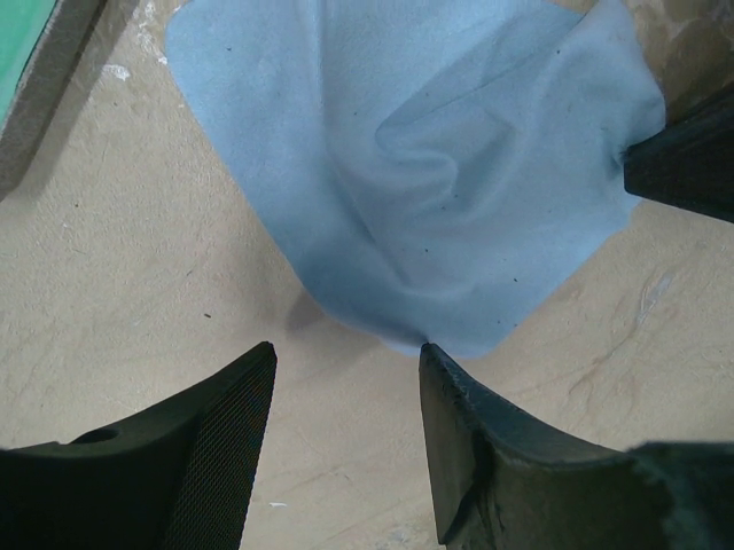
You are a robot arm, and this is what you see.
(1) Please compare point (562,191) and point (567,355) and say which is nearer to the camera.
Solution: point (562,191)
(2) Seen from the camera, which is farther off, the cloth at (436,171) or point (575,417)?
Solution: point (575,417)
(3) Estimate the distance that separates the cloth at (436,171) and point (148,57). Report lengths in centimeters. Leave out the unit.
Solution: 7.9
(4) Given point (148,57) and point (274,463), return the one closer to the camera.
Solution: point (148,57)
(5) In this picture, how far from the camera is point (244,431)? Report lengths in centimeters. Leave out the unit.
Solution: 11.1
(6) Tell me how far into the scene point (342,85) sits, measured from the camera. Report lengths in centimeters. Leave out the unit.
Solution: 11.3
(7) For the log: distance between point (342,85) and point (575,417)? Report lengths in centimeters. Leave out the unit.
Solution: 17.0
